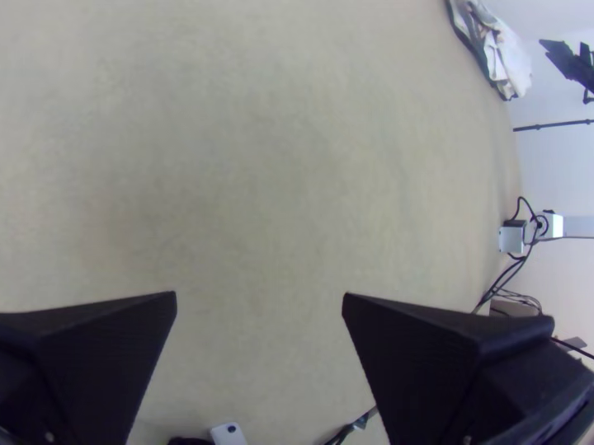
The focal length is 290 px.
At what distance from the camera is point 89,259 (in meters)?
0.15

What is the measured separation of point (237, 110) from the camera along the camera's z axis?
0.20 m

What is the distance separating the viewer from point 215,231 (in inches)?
7.70

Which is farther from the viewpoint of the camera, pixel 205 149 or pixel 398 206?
pixel 398 206

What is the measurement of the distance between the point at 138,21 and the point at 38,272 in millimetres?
204

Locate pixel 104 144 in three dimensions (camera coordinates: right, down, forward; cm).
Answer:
(-12.6, -5.4, 15.3)

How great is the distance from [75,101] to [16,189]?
0.07 meters

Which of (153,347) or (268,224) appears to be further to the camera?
(268,224)

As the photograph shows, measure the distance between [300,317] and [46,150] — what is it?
0.24 metres

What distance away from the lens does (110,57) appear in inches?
5.87

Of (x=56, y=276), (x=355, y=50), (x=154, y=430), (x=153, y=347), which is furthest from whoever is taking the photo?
(x=355, y=50)

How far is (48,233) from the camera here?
13.3cm

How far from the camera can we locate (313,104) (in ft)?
0.79

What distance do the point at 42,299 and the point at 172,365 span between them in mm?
108

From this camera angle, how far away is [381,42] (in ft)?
0.98

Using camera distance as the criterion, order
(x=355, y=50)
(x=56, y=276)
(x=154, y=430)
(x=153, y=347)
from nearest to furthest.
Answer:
(x=153, y=347), (x=56, y=276), (x=154, y=430), (x=355, y=50)

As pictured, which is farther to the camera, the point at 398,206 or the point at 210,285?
the point at 398,206

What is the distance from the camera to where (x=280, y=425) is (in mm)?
229

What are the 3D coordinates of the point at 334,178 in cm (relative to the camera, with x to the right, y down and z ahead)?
(3.4, -3.9, 25.2)

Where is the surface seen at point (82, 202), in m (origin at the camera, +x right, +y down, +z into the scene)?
(-0.138, -0.014, 0.146)

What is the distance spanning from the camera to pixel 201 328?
7.49 inches

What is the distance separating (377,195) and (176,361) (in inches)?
9.33

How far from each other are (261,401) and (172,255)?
0.15m
